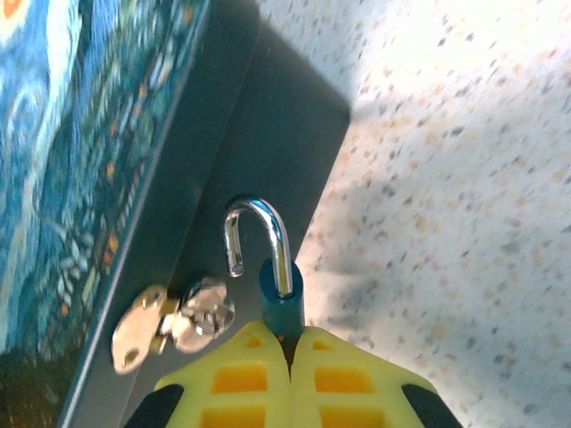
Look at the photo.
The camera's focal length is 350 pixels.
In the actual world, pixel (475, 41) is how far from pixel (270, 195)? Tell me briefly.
Estimated: 82 mm.
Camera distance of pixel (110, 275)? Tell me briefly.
Somewhere near 75 mm.
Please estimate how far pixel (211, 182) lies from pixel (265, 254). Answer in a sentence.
That's roughly 38 mm.
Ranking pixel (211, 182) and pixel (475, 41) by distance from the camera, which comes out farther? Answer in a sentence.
Pixel (475, 41) is further away.
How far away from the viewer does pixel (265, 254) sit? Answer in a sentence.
I'd estimate 117 mm.
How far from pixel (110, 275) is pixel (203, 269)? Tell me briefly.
Straight line: 28 mm.
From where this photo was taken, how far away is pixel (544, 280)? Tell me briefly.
Around 94 mm.
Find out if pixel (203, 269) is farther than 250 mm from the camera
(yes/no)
no
